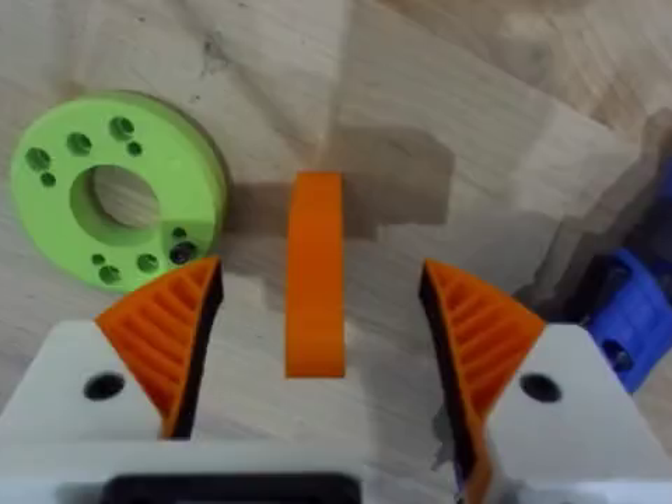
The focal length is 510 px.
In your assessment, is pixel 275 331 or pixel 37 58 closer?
pixel 37 58

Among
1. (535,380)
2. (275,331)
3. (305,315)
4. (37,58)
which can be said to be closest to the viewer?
(535,380)

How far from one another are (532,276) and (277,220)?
12.5 cm

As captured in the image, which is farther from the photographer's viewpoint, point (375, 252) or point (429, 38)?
point (375, 252)

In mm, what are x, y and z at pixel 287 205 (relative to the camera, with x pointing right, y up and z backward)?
(-22, 21, -232)

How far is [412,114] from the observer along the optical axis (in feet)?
0.70

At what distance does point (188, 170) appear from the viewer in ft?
0.66

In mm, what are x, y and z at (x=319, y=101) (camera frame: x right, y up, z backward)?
(-7, 62, -210)

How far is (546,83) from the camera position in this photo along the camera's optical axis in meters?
0.21

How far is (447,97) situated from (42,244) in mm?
184

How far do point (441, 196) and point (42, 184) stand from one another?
0.558 feet

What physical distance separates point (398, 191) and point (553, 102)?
2.81 inches

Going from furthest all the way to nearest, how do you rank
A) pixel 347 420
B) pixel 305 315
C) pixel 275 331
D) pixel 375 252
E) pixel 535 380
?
1. pixel 347 420
2. pixel 275 331
3. pixel 375 252
4. pixel 305 315
5. pixel 535 380

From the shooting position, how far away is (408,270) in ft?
0.82

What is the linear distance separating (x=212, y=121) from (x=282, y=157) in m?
0.03

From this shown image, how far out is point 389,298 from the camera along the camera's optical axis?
258mm

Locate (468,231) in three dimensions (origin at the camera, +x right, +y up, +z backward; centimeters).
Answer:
(6.1, 0.9, -24.0)

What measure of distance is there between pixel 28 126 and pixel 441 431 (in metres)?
0.27

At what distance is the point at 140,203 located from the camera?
229mm

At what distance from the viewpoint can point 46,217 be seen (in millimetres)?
212

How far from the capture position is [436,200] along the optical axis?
23.2 cm

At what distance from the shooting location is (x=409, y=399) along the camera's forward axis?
291 mm

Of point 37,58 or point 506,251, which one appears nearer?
point 37,58
